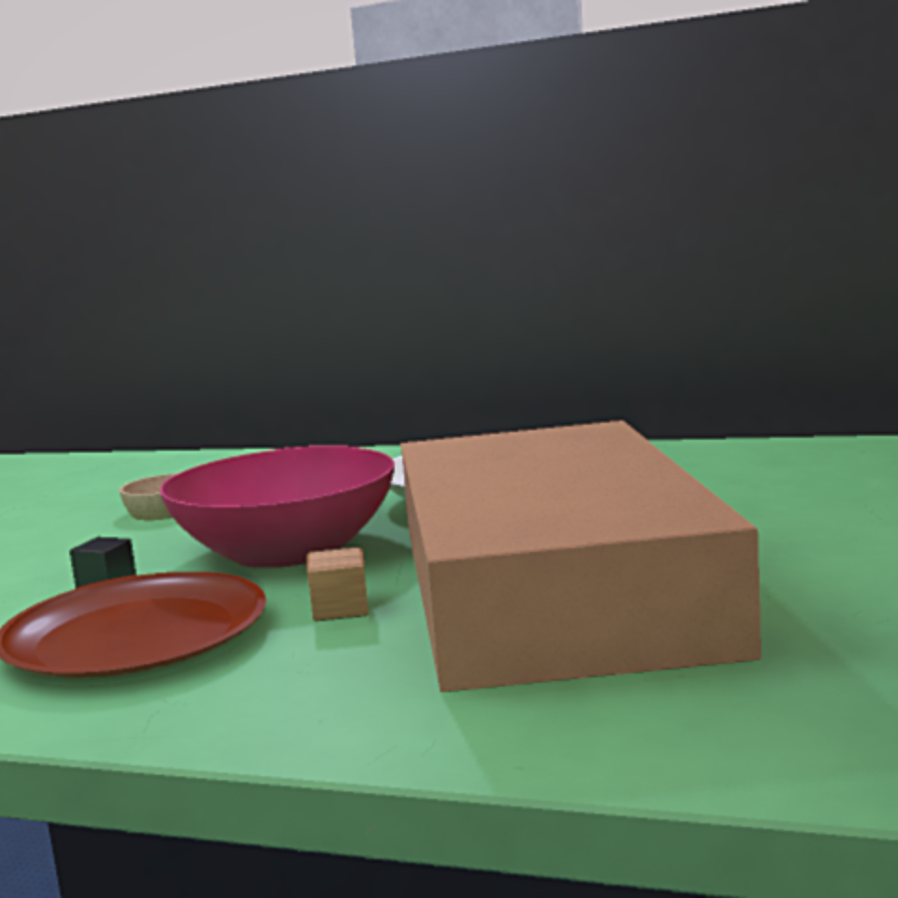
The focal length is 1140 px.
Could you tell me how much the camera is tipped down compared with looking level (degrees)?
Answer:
13
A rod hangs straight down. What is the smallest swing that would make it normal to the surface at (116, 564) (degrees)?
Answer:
90
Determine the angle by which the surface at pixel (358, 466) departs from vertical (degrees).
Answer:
23
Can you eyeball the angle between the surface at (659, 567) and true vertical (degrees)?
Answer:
0
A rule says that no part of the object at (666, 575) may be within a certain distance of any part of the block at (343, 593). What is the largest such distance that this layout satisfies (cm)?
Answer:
3
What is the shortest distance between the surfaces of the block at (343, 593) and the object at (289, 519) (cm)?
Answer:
4
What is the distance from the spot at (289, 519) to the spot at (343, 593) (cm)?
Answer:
7
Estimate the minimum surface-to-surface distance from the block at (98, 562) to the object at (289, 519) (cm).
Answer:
3
